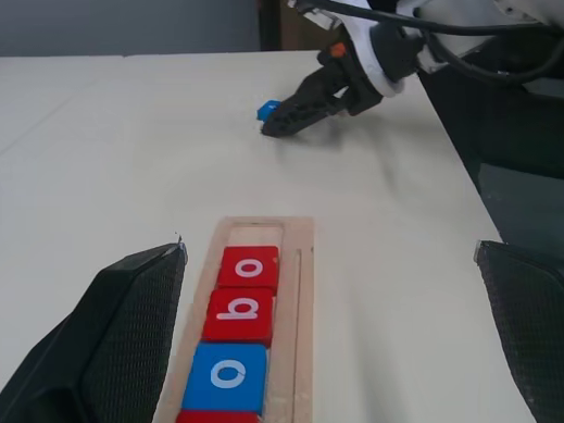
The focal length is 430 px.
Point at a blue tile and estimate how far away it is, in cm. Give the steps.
Position in the image: (226, 380)
Endpoints: (190, 374), (264, 379)
Apparent size = sqrt((264 - 190)**2 + (379 - 374)**2) = 74 px
Real size ~ 3.0 cm
Distance from the camera = focal length * real size / apparent size = 430 * 3.0 / 74 = 17.4 cm
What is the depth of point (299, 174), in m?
0.324
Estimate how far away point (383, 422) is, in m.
0.167
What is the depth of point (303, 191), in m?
0.304
